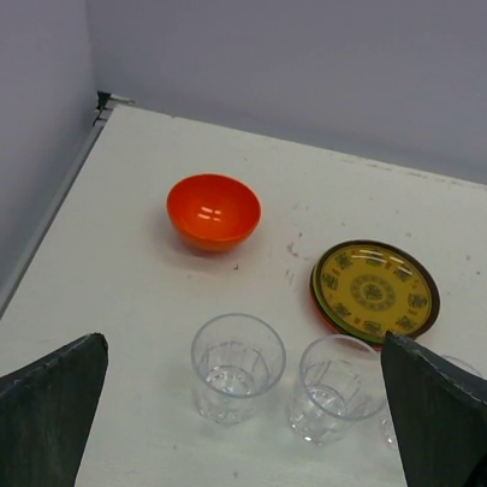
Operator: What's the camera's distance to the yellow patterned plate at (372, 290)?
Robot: Approximately 57 centimeters.
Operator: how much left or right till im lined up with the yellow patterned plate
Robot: About 14 centimeters right.
